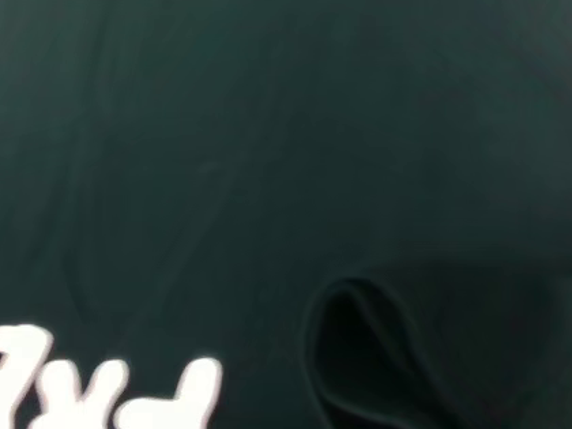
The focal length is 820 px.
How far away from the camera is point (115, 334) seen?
28.1 cm

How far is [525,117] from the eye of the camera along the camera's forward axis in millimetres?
242

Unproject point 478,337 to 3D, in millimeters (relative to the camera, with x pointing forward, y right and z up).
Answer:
(222, 50, -32)

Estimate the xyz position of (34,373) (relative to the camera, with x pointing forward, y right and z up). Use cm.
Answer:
(29.1, -8.8, -5.6)

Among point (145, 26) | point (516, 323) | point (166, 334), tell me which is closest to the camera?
point (516, 323)

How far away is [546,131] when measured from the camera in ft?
0.779

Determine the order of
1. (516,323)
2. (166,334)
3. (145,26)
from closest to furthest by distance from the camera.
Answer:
(516,323), (166,334), (145,26)

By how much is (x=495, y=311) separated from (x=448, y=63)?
83mm

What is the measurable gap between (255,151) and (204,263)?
4.2 cm

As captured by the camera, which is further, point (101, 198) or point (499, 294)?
point (101, 198)

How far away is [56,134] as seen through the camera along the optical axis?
1.090ft

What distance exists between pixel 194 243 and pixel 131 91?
8.0cm

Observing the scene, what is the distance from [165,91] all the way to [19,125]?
74 millimetres

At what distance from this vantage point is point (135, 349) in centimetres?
27.5

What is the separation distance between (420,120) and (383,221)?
0.035m

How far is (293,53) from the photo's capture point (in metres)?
0.293

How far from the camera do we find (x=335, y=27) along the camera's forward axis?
0.290 meters

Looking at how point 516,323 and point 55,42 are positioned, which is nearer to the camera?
point 516,323

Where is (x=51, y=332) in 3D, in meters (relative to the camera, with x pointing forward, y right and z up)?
(0.295, -0.084, -0.042)

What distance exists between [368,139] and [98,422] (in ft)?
0.417

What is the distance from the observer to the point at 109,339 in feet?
0.923

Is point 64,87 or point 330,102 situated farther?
point 64,87

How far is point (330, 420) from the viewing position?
0.230 m
